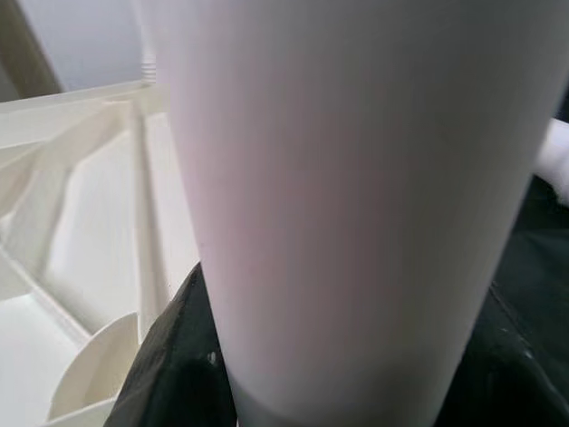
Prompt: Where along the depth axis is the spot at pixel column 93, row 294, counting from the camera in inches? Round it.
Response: That's 8 in.

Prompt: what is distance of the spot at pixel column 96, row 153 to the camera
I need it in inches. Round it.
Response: Approximately 15 in.

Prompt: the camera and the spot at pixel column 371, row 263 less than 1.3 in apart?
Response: No

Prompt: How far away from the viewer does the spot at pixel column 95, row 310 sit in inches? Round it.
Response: Its depth is about 8 in.

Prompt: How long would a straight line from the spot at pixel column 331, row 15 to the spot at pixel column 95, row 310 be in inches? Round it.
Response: I'd say 8 in.

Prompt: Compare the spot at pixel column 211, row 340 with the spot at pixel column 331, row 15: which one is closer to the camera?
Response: Should be the spot at pixel column 331, row 15.

